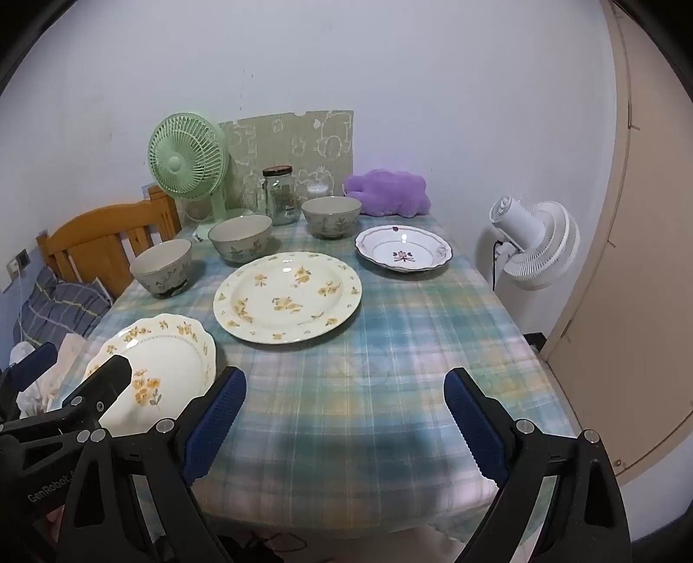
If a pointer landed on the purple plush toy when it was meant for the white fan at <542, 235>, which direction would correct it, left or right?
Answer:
right
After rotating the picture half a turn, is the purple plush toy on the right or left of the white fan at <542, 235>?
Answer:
right
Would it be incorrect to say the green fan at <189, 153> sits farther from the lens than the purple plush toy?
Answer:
yes
